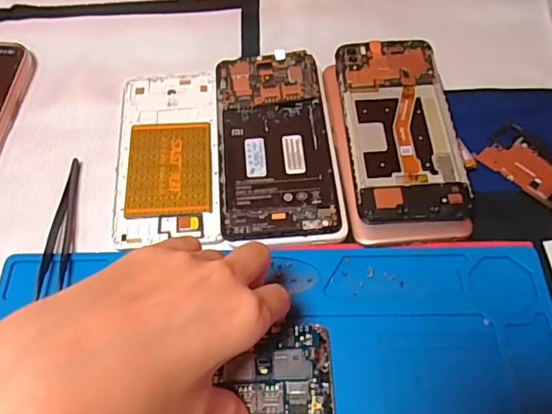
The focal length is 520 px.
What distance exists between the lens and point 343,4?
43.5 cm

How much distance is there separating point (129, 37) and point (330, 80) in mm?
162

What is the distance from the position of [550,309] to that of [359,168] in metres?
0.14

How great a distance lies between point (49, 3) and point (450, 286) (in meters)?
0.40

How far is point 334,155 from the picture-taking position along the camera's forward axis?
0.35 meters

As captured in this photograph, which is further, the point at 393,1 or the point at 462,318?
the point at 393,1

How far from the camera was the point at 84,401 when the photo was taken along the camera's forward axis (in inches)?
6.47

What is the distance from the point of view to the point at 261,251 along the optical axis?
0.25 meters

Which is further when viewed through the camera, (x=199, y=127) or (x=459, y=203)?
(x=199, y=127)

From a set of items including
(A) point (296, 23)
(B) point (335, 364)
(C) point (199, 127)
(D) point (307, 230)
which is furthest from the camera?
(A) point (296, 23)

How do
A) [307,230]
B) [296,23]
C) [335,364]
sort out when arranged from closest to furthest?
[335,364]
[307,230]
[296,23]

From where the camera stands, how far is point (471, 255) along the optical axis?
31.6 cm

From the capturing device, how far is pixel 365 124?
14.05 inches

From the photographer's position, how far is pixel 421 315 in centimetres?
29.9

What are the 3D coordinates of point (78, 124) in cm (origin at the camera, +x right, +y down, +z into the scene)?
(-14.2, -5.9, 37.5)

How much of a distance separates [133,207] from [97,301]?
0.495ft

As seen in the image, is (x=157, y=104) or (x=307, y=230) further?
(x=157, y=104)

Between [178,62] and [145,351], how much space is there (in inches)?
10.72

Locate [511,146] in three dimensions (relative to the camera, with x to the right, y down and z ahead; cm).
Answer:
(16.1, -4.1, 35.9)

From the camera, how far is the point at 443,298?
30.3cm

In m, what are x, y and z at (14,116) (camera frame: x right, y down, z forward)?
(-0.191, -0.066, 0.379)

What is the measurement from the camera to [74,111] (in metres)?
0.38

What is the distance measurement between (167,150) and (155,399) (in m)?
0.20
